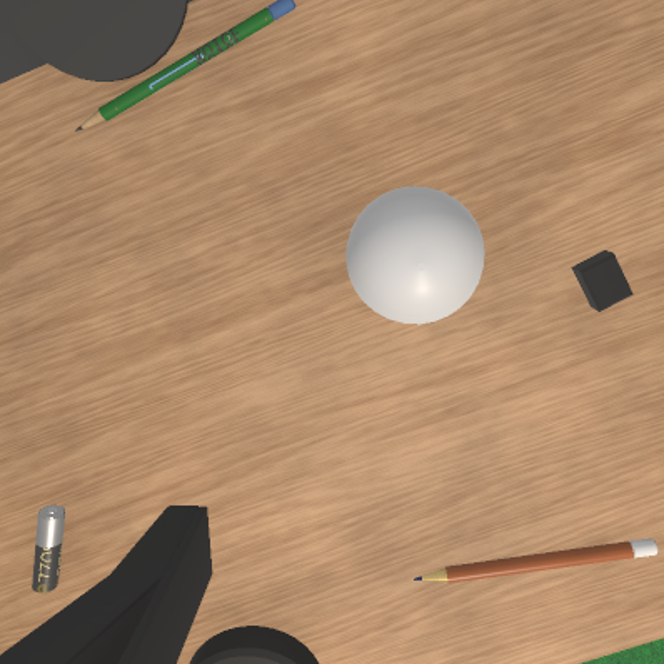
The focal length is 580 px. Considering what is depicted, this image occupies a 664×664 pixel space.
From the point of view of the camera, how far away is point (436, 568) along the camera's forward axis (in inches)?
14.33

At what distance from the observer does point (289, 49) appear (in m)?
0.285

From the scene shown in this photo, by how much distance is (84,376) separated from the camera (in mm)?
341

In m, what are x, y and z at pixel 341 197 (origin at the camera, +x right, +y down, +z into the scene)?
(0.005, -0.072, 0.305)

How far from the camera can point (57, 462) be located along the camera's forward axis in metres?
0.357

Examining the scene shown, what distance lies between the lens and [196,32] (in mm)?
286

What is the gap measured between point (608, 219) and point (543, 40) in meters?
0.099

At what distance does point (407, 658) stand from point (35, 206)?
0.351m

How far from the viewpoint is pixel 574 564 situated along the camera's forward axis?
1.143 feet

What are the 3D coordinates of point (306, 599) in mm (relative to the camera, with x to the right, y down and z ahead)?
(-15, 165, 375)

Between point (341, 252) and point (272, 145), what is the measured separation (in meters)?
0.067

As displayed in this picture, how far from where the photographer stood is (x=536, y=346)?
0.322 m

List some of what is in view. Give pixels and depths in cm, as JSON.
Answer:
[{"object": "pen", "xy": [191, 60], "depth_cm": 28.3}, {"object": "ball", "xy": [414, 256], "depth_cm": 24.6}, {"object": "block", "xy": [603, 281], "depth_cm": 29.5}, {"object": "battery", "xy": [49, 548], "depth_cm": 35.7}]

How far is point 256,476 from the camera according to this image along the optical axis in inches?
13.90
